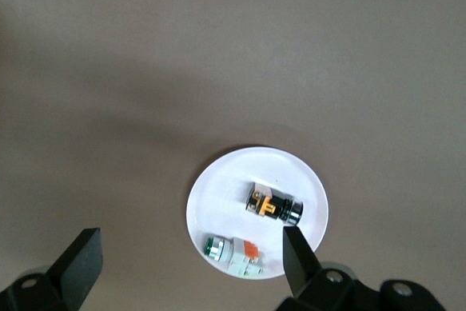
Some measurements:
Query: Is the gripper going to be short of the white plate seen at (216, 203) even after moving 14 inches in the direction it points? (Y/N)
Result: N
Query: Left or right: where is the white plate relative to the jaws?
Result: right
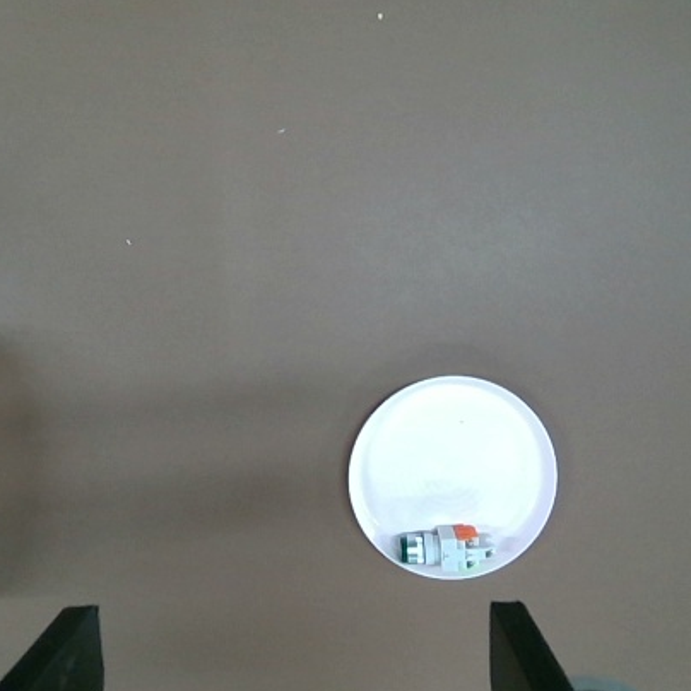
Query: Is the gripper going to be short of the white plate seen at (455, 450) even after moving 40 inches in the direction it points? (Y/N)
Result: N
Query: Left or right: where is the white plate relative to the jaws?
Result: right
